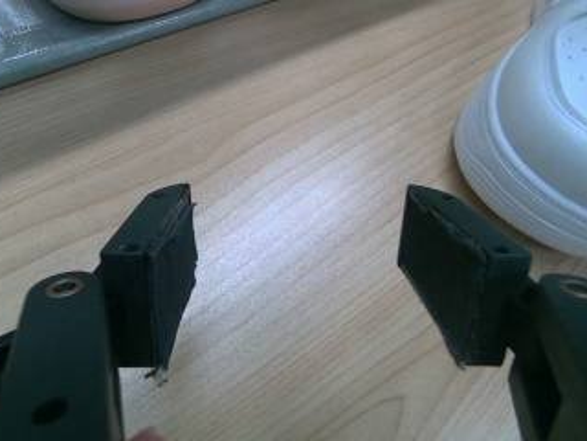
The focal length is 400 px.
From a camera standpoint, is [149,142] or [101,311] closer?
[101,311]

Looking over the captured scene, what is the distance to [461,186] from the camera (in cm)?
20.2

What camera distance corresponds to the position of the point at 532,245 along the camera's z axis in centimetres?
19.4

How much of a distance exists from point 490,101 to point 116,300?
171 mm

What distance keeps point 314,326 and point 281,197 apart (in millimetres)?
57

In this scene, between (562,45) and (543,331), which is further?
(562,45)

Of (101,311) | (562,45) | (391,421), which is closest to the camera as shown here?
(101,311)

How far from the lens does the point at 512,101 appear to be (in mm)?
166

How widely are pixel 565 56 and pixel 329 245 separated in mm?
121

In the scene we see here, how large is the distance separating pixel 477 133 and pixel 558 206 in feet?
0.147

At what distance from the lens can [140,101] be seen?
18.1 cm

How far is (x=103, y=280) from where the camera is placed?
74mm

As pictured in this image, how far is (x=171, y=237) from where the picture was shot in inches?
3.36

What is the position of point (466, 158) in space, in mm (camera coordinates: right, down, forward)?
(80, -29, 189)

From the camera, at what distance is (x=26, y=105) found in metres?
0.165

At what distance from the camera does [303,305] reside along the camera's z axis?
0.153 m

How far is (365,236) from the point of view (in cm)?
17.5

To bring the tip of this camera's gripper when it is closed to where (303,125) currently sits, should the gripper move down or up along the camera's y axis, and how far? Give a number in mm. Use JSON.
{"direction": "up", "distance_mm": 42}

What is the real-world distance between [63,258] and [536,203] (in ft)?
0.612

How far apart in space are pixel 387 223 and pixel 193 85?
114mm

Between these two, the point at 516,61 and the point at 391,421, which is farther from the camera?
the point at 516,61

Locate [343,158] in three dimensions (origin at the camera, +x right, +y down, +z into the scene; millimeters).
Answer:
(24, -29, 193)

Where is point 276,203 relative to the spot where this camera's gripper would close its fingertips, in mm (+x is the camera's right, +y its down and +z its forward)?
(-7, -3, 64)

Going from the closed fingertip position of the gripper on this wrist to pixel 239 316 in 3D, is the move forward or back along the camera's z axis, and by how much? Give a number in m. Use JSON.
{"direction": "forward", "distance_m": 0.037}

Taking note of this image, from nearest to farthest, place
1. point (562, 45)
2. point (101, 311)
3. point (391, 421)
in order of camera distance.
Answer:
point (101, 311) → point (391, 421) → point (562, 45)

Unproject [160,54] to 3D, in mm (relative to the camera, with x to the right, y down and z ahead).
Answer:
(-67, -84, 197)

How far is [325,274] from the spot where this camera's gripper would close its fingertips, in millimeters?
61
